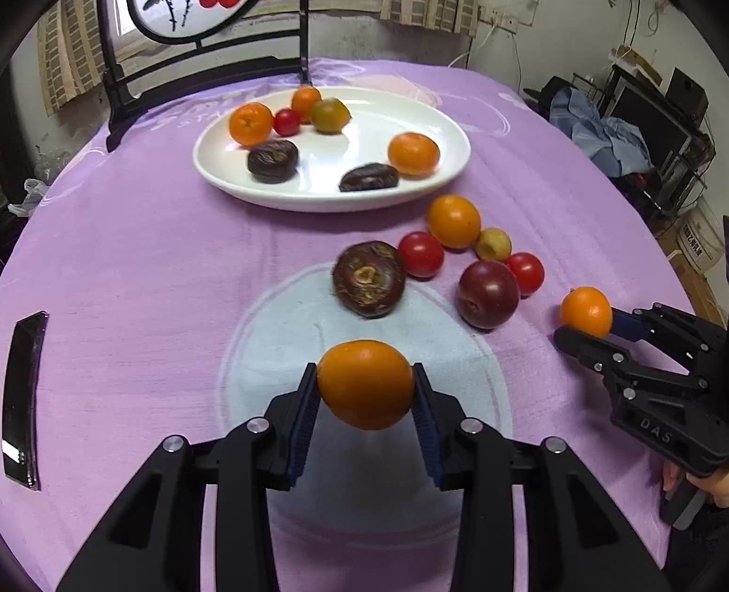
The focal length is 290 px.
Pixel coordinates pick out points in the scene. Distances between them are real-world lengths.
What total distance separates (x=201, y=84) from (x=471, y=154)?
0.43m

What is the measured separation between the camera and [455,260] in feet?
0.62

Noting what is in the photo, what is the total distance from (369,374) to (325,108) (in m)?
0.26

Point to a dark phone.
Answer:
(22, 400)

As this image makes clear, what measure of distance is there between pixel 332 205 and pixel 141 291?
5.79 inches

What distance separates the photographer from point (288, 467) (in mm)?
65

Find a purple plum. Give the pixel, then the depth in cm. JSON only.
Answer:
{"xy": [488, 295], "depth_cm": 14.3}

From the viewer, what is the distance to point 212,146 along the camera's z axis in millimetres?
218

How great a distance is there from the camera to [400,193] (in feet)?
0.55

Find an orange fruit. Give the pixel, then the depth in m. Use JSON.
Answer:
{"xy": [365, 383], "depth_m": 0.098}

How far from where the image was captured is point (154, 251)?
0.18 m

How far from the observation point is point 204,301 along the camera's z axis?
6.26 inches

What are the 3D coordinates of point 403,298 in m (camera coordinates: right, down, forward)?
(0.023, 0.001, 0.171)

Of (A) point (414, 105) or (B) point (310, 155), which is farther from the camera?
(A) point (414, 105)

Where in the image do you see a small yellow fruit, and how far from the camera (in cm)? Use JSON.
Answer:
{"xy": [493, 244], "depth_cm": 17.6}

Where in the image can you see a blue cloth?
[606, 138]

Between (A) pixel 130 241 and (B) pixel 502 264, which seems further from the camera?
(A) pixel 130 241

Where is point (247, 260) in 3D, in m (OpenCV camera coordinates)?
(-0.077, -0.024, 0.177)

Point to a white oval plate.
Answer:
[442,176]

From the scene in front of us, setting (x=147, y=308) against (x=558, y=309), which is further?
(x=558, y=309)

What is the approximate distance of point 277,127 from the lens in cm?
24.5

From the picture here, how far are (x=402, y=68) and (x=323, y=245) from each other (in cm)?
47.1

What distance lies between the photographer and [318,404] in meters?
0.10
